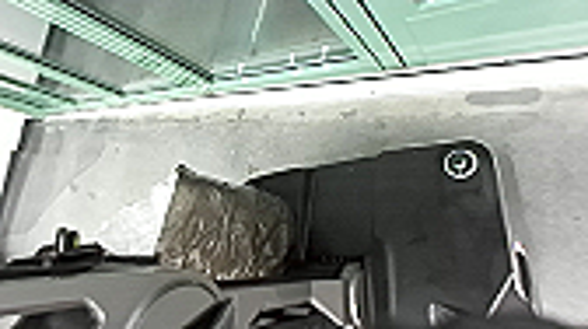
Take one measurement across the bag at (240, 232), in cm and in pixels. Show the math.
True size ≈ 24.0 cm
Opposite edges: (168, 214), (290, 246)
Apparent size = sqrt((290 - 168)^2 + (246 - 214)^2) = 126 px
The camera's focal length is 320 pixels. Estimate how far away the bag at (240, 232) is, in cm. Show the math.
Depth = focal length * true size / apparent size = 320 * 24.0 / 126 = 61.0 cm
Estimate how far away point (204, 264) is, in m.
0.569
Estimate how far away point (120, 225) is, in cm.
62.3
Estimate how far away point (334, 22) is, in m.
0.783
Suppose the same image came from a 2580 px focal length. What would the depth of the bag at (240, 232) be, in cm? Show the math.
Depth = focal length * true size / apparent size = 2580 * 24.0 / 126 = 491.4 cm
